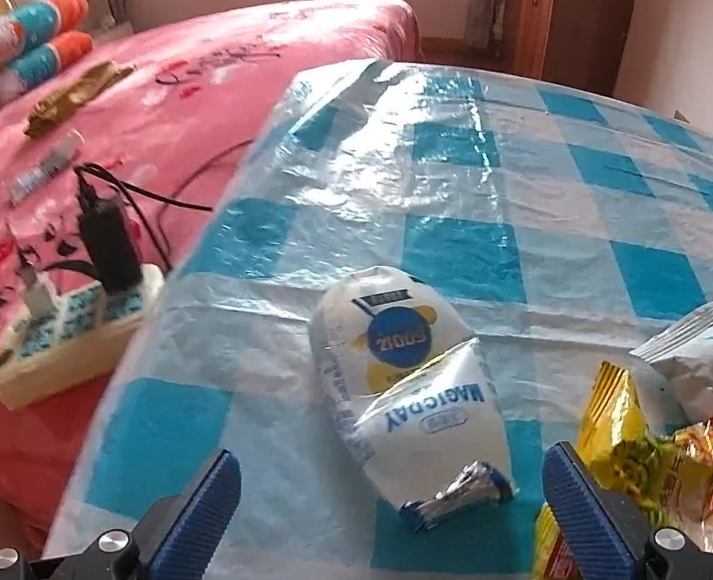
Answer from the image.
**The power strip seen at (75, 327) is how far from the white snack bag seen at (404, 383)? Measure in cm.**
27.3

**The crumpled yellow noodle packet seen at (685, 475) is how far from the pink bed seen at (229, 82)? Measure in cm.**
78.5

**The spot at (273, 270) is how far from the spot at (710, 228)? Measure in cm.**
28.1

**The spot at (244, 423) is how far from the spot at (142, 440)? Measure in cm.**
4.1

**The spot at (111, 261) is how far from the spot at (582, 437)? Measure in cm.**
32.9

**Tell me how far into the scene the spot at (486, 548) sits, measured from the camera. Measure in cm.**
11.0

